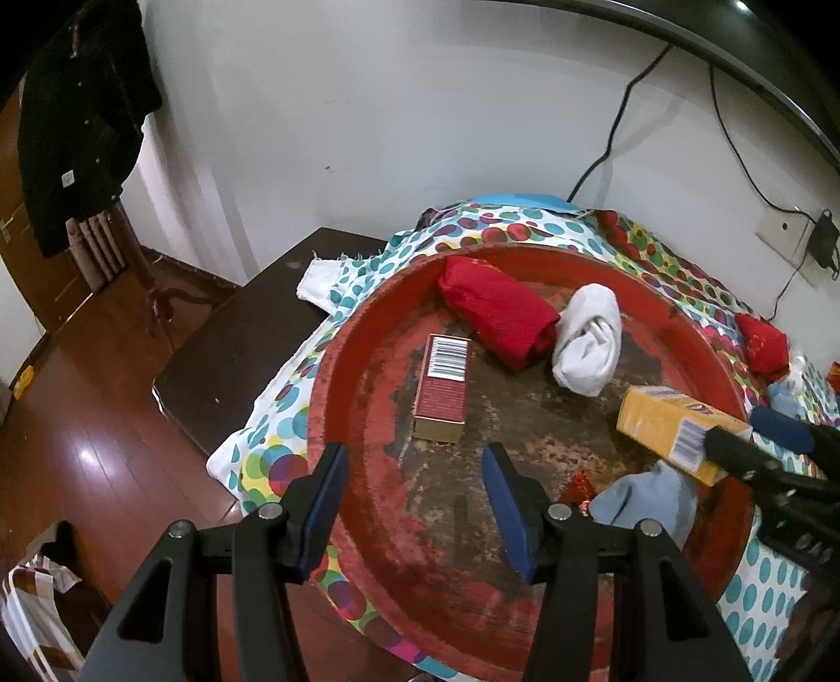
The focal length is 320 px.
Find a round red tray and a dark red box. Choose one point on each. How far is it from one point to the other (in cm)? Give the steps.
Round red tray: at (325, 409), depth ≈ 16.5 cm
Dark red box: at (443, 389), depth ≈ 18.4 cm
Gap in the image plane ≈ 6.5 cm
Depth gap = 18.4 - 16.5 = 1.9 cm
Total distance = √(gap in the image plane² + depth gap²) = √(6.5² + 1.9²) = 6.8 cm
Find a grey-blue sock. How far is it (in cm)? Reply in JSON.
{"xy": [646, 499], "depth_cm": 12.3}
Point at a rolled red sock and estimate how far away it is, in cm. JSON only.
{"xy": [499, 315], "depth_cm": 20.6}
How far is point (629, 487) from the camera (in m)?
0.129
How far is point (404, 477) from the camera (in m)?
0.180
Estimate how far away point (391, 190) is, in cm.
52.1
